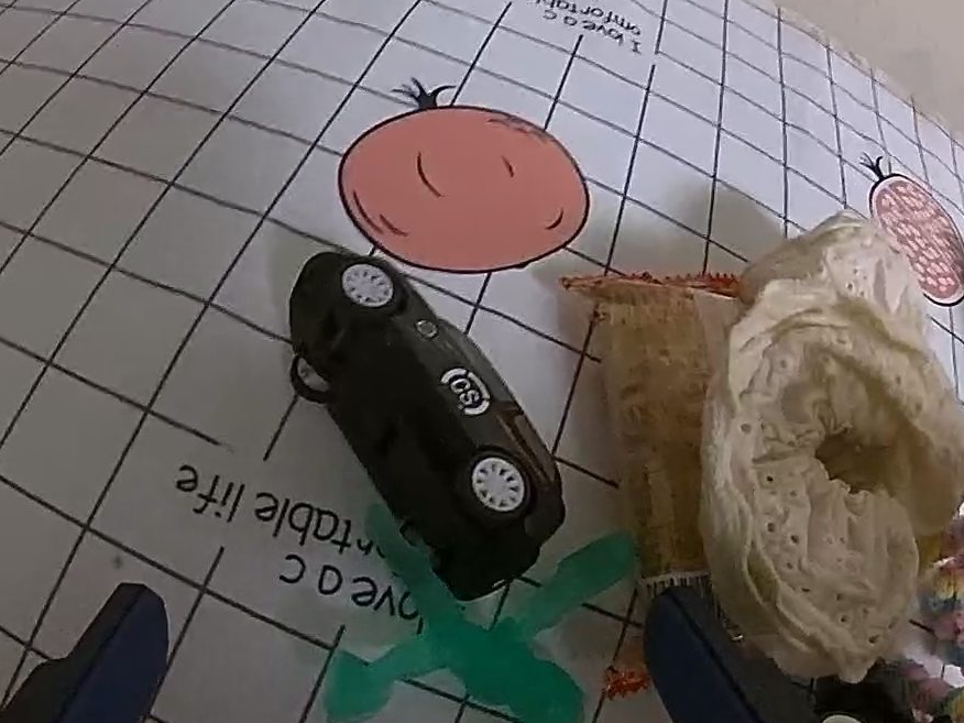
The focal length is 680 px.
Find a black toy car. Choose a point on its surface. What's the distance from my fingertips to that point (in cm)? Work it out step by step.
Where the fingertips would meet: pixel (398, 585), depth ≈ 13.1 cm
Black toy car: pixel (425, 412), depth ≈ 12.1 cm
Ahead = object depth − fingertip depth = 12.1 − 13.1 = -1.0 cm
Right of the fingertips ≈ 0.5 cm
Down from the fingertips ≈ -3.4 cm
Distance = √(ahead² + right² + down²) = √((-1.0)² + 0.5² + (-3.4)²) = 3.6 cm
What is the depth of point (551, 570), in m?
0.142
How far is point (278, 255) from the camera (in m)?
0.163
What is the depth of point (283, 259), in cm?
16.3
